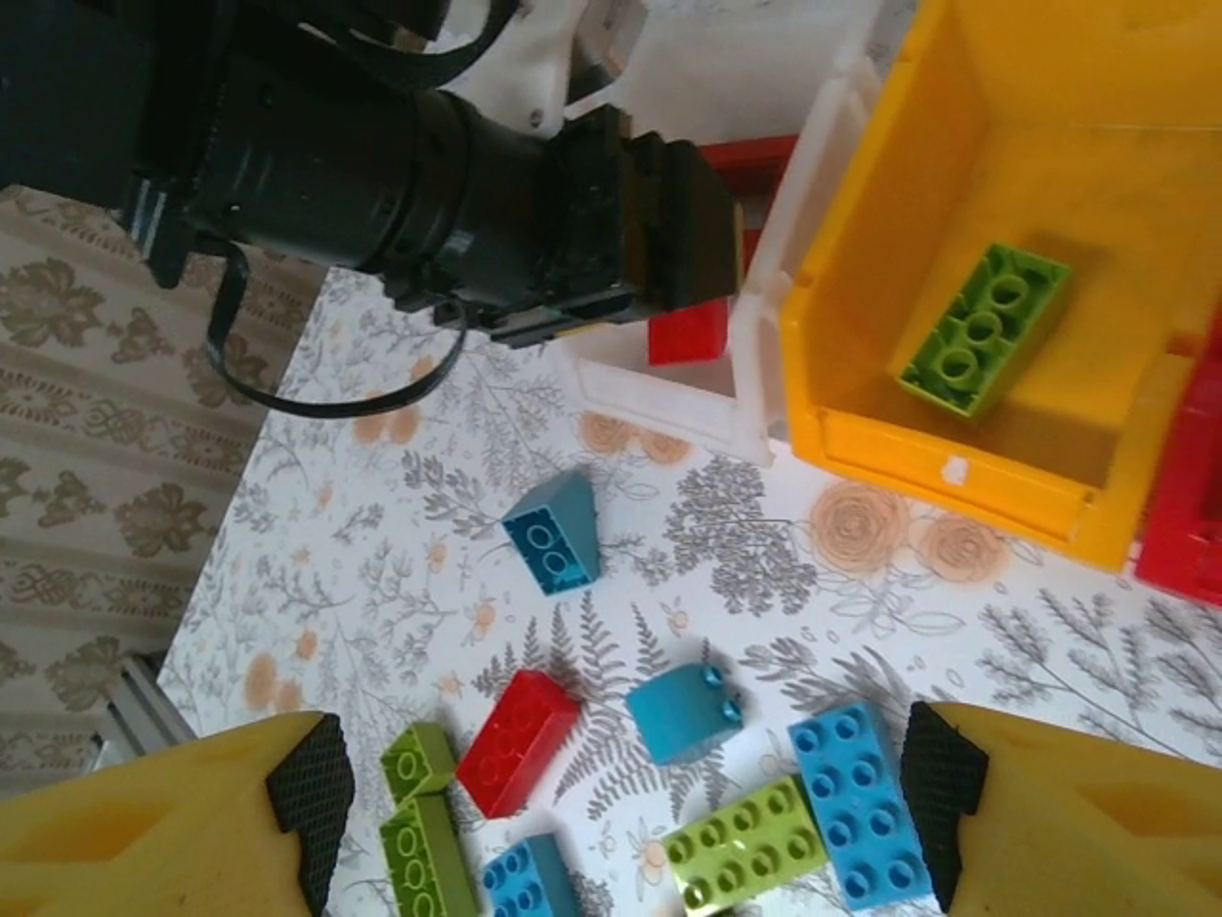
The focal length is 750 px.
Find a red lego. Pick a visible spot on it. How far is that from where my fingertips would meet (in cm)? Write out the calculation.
Where the fingertips would meet: at (626, 742), depth: about 9.3 cm
Red lego: at (503, 765), depth: about 35.5 cm
Ahead = object depth - fingertip depth = 35.5 - 9.3 = 26.2 cm
Right of the fingertips: about -5.5 cm
Down from the fingertips: about 11.1 cm
Total distance = sqrt(ahead^2 + right^2 + down^2) = sqrt(26.2^2 + (-5.5)^2 + 11.1^2) = 29.0 cm
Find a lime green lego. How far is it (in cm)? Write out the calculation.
Pixel: (1007, 306)
Edges: (938, 404), (1042, 258)
Apparent span = sqrt((1042 - 938)^2 + (404 - 258)^2) = 179 px
Physical span: about 6.4 cm
Distance from the camera = focal length * physical span / apparent span = 750 * 6.4 / 179 = 26.8 cm
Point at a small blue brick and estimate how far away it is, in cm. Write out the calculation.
Pixel: (684, 711)
Edges: (642, 735), (725, 693)
Apparent span = sqrt((725 - 642)^2 + (735 - 693)^2) = 93 px
Physical span: about 4.0 cm
Distance from the camera = focal length * physical span / apparent span = 750 * 4.0 / 93 = 32.3 cm
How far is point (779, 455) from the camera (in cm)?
33.7
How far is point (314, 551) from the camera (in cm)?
53.0
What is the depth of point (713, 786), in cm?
31.3
